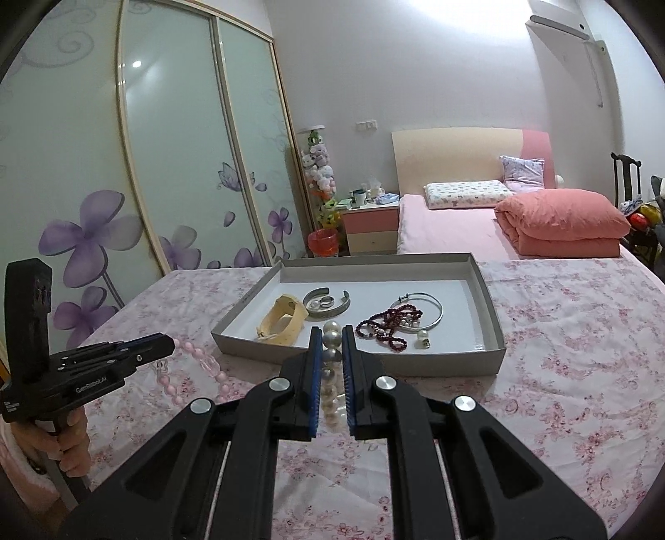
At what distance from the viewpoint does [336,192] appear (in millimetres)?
2173

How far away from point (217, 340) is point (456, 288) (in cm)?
32.5

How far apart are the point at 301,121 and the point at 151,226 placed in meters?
1.727

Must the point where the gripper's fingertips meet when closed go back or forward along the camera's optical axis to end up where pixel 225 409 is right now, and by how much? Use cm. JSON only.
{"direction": "back", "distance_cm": 6.4}

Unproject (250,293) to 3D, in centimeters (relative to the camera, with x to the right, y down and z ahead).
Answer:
(-12.2, 3.5, 37.3)

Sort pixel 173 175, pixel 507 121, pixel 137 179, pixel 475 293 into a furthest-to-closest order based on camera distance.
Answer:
pixel 507 121
pixel 173 175
pixel 137 179
pixel 475 293

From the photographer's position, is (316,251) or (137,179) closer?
(137,179)

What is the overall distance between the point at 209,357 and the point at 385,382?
29.6cm

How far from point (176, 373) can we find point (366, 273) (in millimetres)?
318

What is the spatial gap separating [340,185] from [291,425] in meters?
2.320

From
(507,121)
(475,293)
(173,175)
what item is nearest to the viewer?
(475,293)

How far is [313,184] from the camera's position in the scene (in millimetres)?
2116

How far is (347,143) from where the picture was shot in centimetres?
204.1

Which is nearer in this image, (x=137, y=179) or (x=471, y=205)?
(x=137, y=179)

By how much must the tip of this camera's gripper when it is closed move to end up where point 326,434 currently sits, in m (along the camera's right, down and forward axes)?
(-0.006, 0.101, 0.054)

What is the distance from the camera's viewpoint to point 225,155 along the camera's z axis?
1.370m

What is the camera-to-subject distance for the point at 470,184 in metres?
1.699

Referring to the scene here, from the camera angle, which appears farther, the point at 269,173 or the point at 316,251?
the point at 316,251

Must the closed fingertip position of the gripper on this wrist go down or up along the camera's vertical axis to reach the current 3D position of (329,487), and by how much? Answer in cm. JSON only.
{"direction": "down", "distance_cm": 12.3}

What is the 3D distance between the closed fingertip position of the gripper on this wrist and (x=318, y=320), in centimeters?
20.5

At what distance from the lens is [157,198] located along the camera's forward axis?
92.9 centimetres

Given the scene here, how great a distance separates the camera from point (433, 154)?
182.2 cm

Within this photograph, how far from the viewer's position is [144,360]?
0.509 ft

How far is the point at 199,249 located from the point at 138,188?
0.485m

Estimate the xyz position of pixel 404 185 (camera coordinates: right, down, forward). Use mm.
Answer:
(604, -701, 2005)

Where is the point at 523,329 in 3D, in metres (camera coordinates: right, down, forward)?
(0.220, 0.068, 0.229)

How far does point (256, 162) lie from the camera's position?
164.0 centimetres
